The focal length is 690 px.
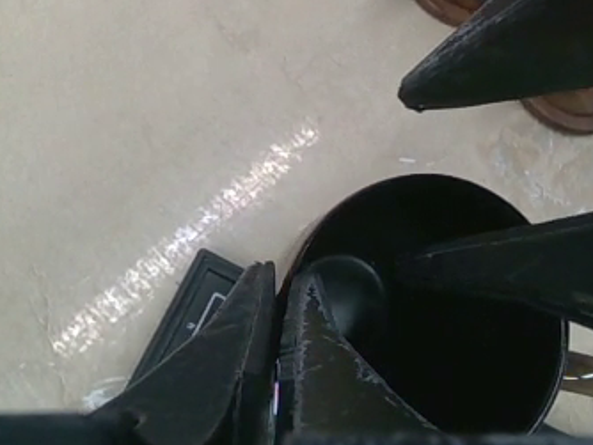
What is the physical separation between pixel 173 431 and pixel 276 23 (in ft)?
1.092

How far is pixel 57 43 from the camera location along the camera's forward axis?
1.133ft

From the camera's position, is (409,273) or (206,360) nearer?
(206,360)

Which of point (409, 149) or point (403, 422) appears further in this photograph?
point (409, 149)

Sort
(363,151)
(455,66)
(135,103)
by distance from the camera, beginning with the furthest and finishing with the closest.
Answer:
(363,151) > (135,103) > (455,66)

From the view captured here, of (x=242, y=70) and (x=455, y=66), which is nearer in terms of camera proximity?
(x=455, y=66)

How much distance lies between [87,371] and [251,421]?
0.257 metres

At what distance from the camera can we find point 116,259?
0.332 m

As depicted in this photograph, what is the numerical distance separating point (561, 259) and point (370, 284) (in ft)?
0.285

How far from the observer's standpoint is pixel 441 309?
18.9 centimetres

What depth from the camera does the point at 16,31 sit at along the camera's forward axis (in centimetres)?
34.2

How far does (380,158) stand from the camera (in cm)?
37.6

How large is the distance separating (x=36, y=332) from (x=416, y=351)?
0.197 meters

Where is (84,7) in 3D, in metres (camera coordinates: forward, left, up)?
(0.352, 0.109, 0.111)

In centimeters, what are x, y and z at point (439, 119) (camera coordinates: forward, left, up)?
(38.9, -8.2, 5.9)

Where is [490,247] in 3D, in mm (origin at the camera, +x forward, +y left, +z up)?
(130, -37, -5)

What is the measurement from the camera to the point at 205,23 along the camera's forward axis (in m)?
0.367

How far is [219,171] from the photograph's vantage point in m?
0.352

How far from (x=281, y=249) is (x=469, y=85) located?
20.3 centimetres

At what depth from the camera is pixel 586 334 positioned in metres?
0.385

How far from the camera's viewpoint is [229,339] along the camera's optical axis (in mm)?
104

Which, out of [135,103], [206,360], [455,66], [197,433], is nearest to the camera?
[197,433]

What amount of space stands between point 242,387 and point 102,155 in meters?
0.272
